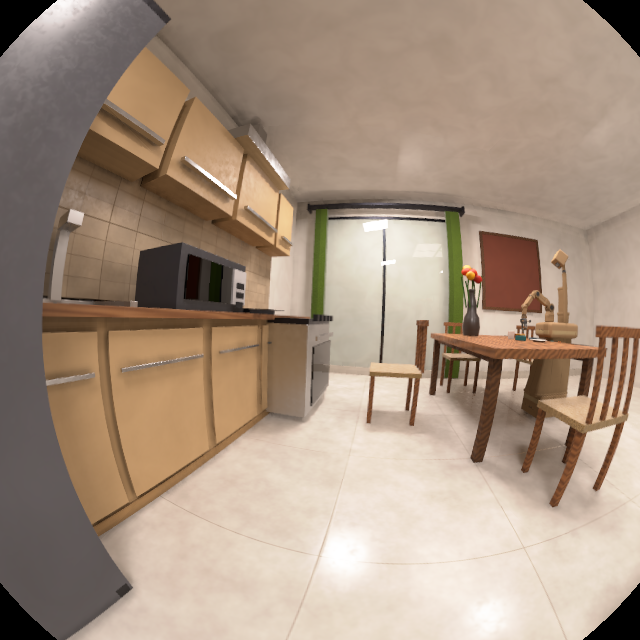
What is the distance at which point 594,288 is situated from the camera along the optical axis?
279.5cm

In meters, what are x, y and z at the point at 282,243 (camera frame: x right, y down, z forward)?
(-0.454, -0.925, 2.901)

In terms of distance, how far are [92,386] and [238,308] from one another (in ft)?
3.497

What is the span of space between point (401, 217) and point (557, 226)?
337.0 cm

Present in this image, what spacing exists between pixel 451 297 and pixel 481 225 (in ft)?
4.984

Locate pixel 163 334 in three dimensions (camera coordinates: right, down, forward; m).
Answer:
(-0.688, 0.064, 0.948)

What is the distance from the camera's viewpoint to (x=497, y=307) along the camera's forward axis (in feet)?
11.173

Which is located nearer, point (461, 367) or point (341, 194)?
point (461, 367)

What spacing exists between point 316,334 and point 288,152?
2.351 metres

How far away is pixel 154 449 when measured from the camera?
836 millimetres

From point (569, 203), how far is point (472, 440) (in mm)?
4241

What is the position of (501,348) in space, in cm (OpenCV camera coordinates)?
(100.6, 15.8, 112.4)

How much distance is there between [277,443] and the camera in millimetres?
1584

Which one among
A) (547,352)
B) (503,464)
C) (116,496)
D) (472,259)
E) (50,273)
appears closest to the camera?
(116,496)

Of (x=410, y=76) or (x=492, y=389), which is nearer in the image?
(x=492, y=389)

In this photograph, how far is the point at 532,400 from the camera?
1.753m

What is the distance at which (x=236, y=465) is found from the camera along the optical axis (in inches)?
48.95

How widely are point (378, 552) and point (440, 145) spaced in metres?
3.560

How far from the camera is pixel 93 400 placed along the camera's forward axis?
1.898ft

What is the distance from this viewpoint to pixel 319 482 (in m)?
1.154

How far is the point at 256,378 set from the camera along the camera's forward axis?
186.0 centimetres

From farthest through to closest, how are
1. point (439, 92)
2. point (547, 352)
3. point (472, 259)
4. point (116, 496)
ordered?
point (472, 259) > point (439, 92) > point (547, 352) > point (116, 496)

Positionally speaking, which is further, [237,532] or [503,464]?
[503,464]
